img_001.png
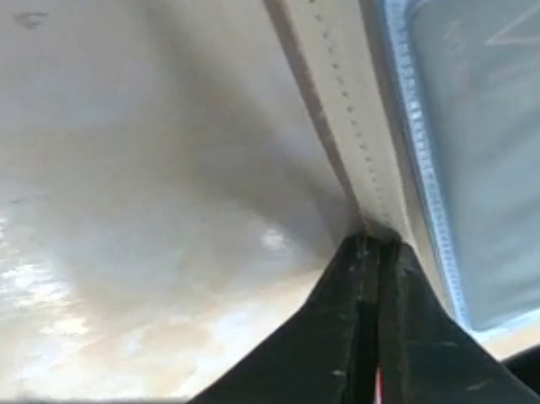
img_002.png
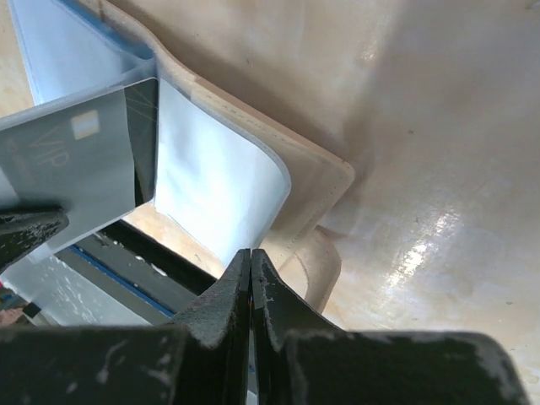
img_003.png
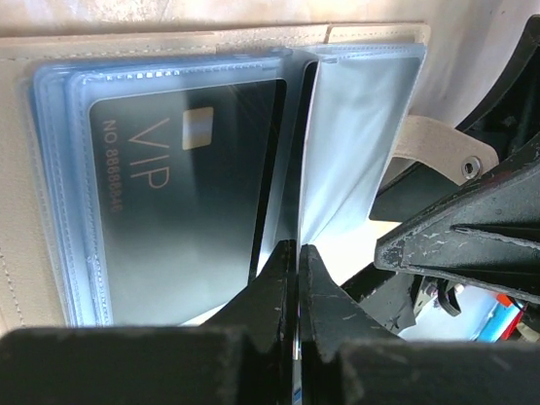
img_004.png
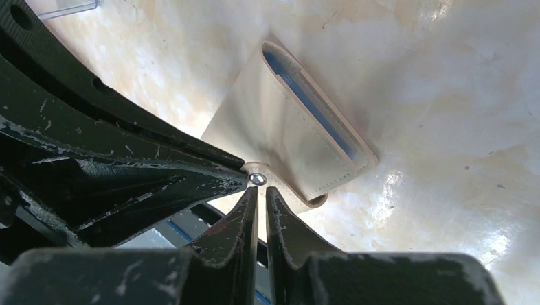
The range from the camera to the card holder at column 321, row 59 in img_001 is 11 centimeters.
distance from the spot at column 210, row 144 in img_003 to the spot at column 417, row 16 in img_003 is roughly 10 centimeters
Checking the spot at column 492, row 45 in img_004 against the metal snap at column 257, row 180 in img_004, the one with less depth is the spot at column 492, row 45 in img_004.
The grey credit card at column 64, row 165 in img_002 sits 13 centimeters from the camera.
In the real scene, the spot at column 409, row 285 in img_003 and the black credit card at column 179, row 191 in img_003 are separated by 26 centimeters, point to point.
